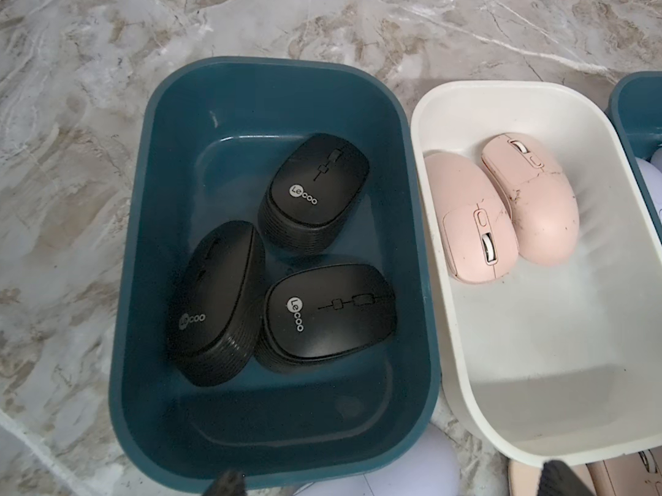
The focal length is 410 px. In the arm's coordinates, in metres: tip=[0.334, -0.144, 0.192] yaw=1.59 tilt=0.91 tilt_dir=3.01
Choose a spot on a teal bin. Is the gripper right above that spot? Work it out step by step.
Teal bin: pixel (328, 422)
Where the gripper would land: (341, 472)
Error right in the image ≈ -0.004 m
Error up in the image ≈ 0.024 m
Image right, in the arm's axes = (cos(yaw), sin(yaw)) = (cos(1.59), sin(1.59)) = (-0.019, 1.000)
Image up, in the arm's axes = (-sin(yaw), cos(yaw)) = (-1.000, -0.019)
Move = error right · image right + error up · image up = -0.004 · (-0.019, 1.000) + 0.024 · (-1.000, -0.019) = (-0.024, -0.004) m
Target = tip + move = (0.334, -0.144) + (-0.024, -0.004) = (0.310, -0.148) m
Distance to move = √((-0.024)² + (-0.004)²) = 0.024 m
Lined up (within 0.02 m)? 0.024 ≥ 0.02, so no
